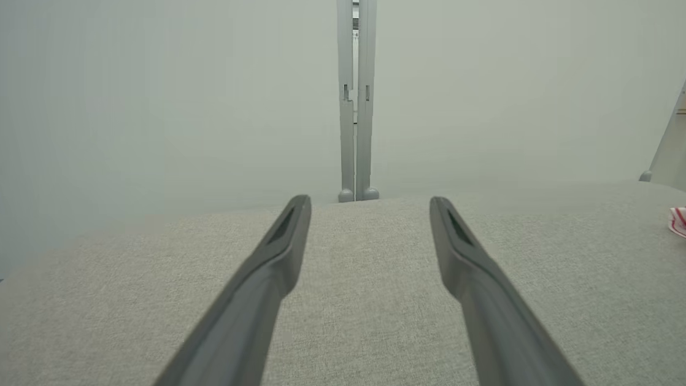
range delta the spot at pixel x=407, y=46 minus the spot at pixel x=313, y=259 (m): 0.322
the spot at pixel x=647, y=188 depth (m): 0.508
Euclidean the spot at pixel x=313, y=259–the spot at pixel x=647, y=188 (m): 0.628
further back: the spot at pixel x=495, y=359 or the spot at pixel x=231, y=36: spot at pixel x=231, y=36
